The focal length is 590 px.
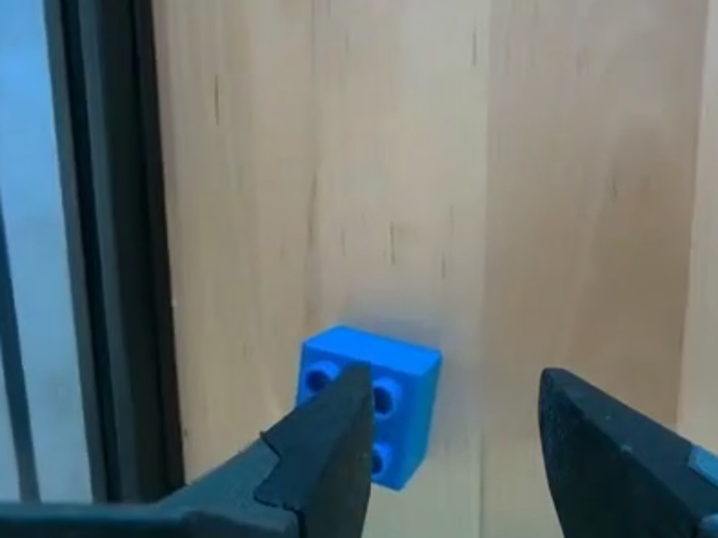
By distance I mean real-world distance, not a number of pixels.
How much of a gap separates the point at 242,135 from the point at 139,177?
0.036 m

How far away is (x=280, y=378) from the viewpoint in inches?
6.90

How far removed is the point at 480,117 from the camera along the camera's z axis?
0.463 ft

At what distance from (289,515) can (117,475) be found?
157mm

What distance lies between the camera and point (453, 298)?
150mm

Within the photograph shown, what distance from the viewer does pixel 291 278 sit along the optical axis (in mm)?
169

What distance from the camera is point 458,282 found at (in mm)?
148

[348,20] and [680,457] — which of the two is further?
[348,20]

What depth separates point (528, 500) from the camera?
0.147m

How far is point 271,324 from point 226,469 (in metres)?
0.107

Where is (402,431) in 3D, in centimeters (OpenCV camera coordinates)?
(1.1, 3.9, 14.0)

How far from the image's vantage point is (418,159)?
14.9 centimetres

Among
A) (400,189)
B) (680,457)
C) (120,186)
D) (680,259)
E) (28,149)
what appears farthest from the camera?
(28,149)

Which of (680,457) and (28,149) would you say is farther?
(28,149)

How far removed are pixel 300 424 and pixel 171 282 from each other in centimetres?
12.1

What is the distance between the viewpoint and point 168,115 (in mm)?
180

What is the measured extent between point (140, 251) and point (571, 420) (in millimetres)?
141

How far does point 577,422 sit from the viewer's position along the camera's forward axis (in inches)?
3.26

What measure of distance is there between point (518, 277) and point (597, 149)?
0.113 ft

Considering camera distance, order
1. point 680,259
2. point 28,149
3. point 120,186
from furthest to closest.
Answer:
point 28,149, point 120,186, point 680,259

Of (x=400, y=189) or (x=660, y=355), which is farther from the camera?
(x=400, y=189)

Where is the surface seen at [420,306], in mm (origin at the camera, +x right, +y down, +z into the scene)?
(16, 10, 154)

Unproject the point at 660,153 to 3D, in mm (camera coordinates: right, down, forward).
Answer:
(66, -25, 125)
